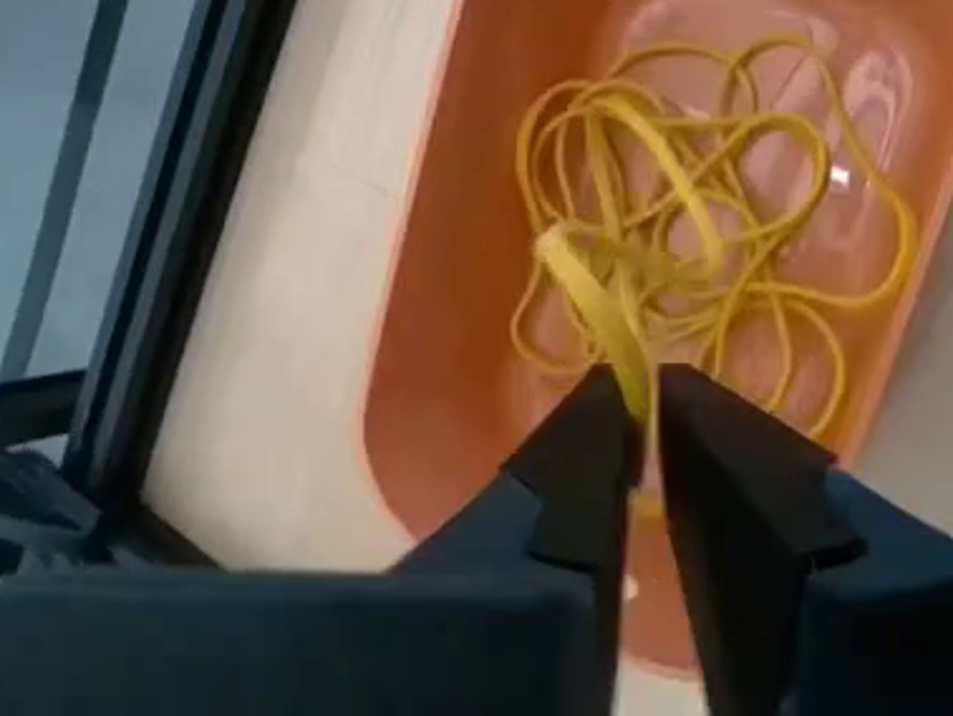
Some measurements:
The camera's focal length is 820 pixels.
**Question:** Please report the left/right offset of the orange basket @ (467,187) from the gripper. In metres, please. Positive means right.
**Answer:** -0.035

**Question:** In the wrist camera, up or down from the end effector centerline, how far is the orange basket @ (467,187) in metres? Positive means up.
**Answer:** 0.010

